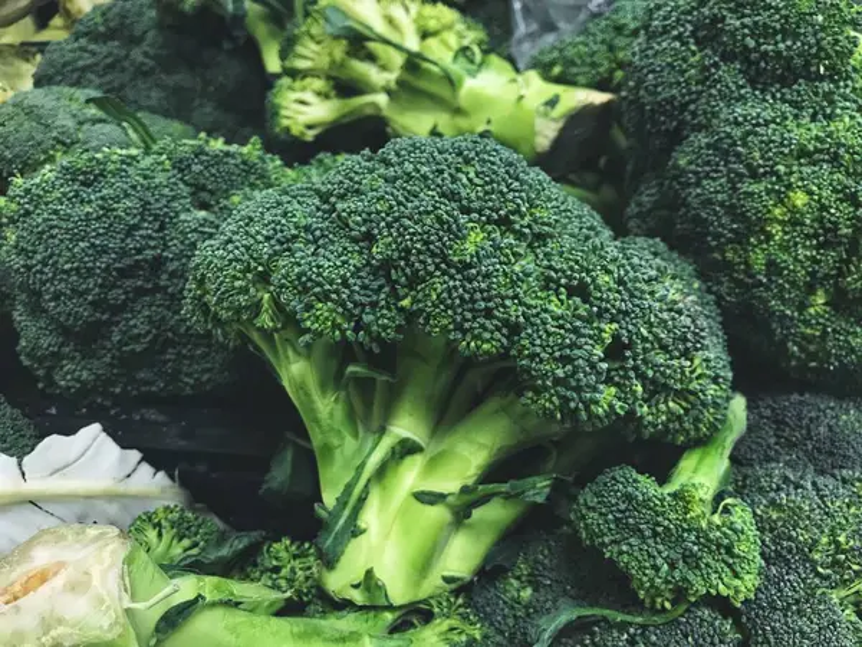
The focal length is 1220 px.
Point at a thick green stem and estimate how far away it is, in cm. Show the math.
Pixel: (711, 455)
Edges: (671, 491), (746, 407)
Apparent size = √((746 − 671)² + (491 − 407)²) = 113 px
Real size ≈ 3.4 cm
Distance from the camera = focal length × real size ÷ apparent size = 1220 × 3.4 ÷ 113 = 36.7 cm
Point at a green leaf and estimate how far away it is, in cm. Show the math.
Pixel: (221, 554)
Edges: (170, 574), (265, 537)
Apparent size = √((265 − 170)² + (574 − 537)²) = 102 px
Real size ≈ 3.1 cm
Distance from the camera = focal length × real size ÷ apparent size = 1220 × 3.1 ÷ 102 = 37.1 cm
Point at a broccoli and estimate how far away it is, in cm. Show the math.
Pixel: (454, 347)
Edges: (187, 304), (726, 394)
Apparent size = √((726 − 187)² + (394 − 304)²) = 546 px
Real size ≈ 15.8 cm
Distance from the camera = focal length × real size ÷ apparent size = 1220 × 15.8 ÷ 546 = 35.3 cm
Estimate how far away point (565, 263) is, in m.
0.35
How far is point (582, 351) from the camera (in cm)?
34.1
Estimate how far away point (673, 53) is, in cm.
40.6
